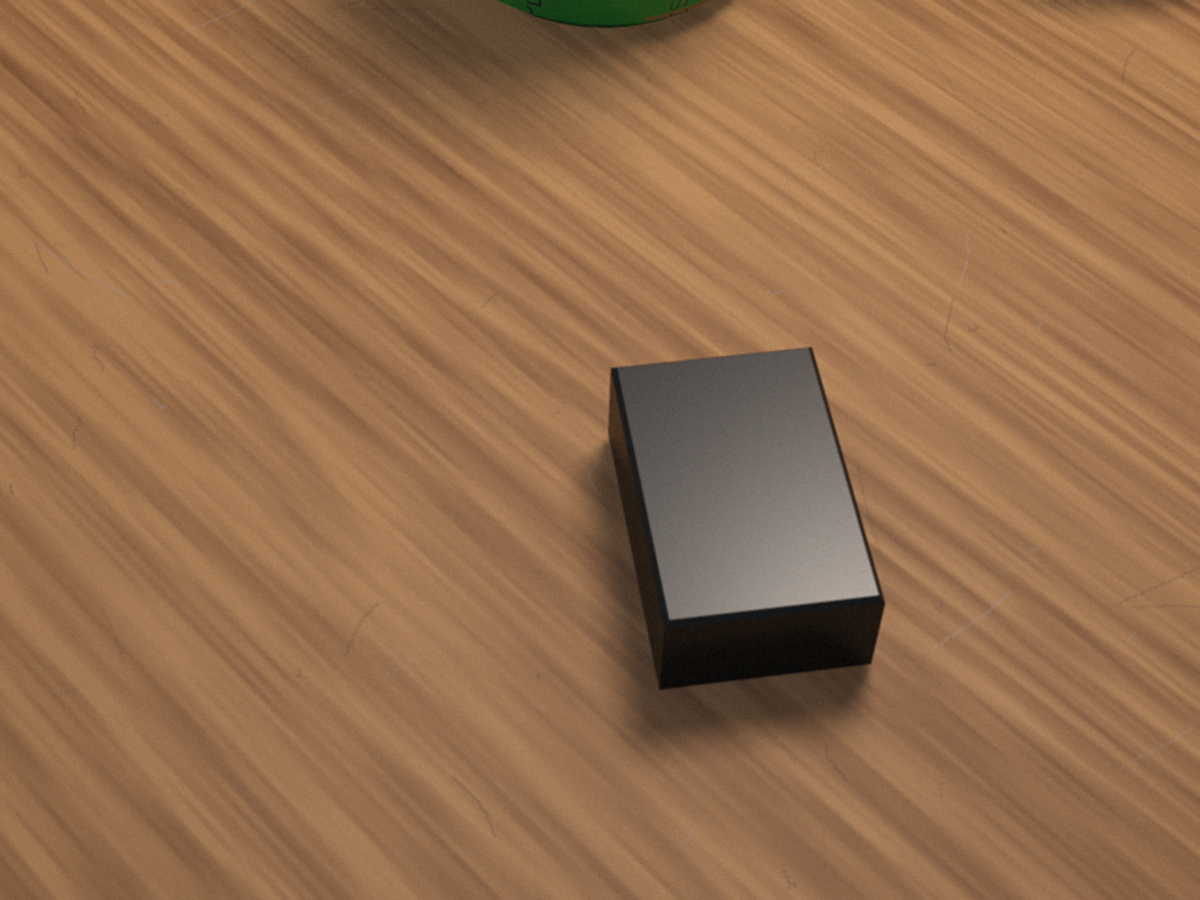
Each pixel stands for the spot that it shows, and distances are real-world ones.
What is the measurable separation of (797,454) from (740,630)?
3.7cm

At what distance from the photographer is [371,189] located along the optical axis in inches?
17.28

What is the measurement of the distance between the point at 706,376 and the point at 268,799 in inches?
4.35

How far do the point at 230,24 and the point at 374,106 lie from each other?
44mm

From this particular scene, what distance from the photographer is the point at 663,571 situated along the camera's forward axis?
1.155 feet

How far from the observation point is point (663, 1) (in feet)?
1.518

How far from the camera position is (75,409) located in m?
0.400

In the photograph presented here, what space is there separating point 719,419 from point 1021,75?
0.143 meters

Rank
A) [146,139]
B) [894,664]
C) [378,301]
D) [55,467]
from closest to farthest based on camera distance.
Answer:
1. [894,664]
2. [55,467]
3. [378,301]
4. [146,139]

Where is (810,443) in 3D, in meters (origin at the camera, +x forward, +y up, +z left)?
(0.370, 0.001, -0.038)

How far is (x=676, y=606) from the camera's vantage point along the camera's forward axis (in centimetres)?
34.8

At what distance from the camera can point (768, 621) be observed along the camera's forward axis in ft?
1.146

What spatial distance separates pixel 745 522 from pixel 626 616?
30mm

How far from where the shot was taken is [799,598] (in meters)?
0.349

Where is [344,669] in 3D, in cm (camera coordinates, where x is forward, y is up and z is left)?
(36.4, -3.9, 4.6)

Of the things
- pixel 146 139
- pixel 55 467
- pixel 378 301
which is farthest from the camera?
pixel 146 139

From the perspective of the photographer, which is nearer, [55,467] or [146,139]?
[55,467]

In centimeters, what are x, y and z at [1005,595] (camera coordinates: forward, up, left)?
(37.7, -2.7, -7.5)

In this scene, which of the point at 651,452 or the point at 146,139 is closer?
the point at 651,452

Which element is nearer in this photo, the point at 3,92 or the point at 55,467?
the point at 55,467

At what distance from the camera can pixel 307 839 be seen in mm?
343

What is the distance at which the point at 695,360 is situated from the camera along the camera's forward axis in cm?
38.2

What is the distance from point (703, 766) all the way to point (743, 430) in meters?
0.062
